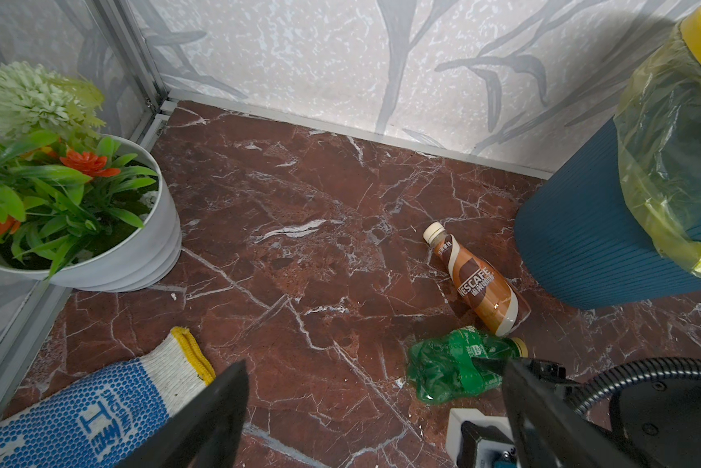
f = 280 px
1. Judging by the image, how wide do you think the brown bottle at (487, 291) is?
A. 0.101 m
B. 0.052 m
B. 0.052 m
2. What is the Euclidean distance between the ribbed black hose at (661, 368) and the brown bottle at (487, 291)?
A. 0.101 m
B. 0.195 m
B. 0.195 m
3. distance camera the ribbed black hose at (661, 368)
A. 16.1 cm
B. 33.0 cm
A. 16.1 cm
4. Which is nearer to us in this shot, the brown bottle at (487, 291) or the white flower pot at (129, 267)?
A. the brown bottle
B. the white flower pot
B. the white flower pot
